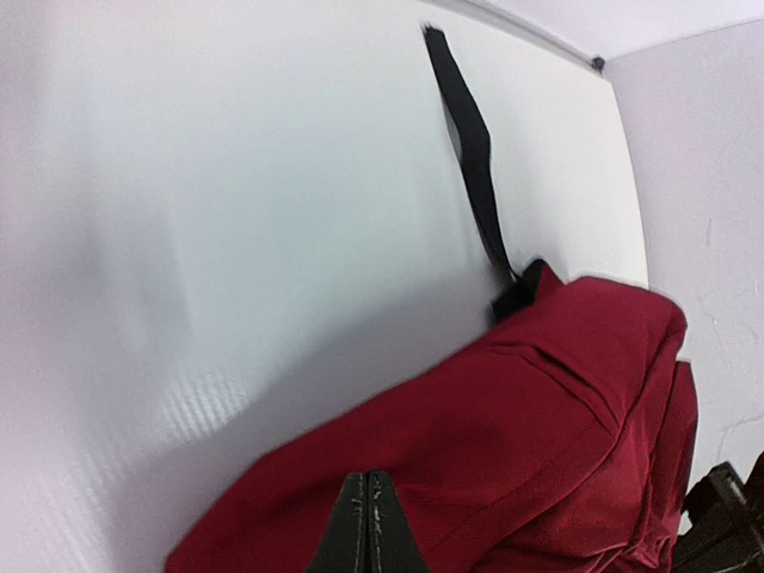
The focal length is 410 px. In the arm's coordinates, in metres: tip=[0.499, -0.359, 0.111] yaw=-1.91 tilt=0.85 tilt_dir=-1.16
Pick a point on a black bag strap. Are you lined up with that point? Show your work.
Black bag strap: at (455, 92)
Going straight down, the gripper lands at: (230, 408)
Gap right in the image ≈ 0.149 m
Gap up in the image ≈ 0.205 m
Image right, in the arm's axes = (cos(yaw), sin(yaw)) = (cos(-1.91), sin(-1.91)) = (-0.333, -0.943)
Image up, in the arm's axes = (-sin(yaw), cos(yaw)) = (0.943, -0.333)
Move = gap right × image right + gap up × image up = 0.149 × (-0.333, -0.943) + 0.205 × (0.943, -0.333) = (0.144, -0.209) m
Goal = tip + move = (0.499, -0.359) + (0.144, -0.209) = (0.643, -0.568) m
Distance to move = √(0.144² + (-0.209)²) = 0.254 m
Lined up (within 0.02 m)? 0.254 ≥ 0.02, so no
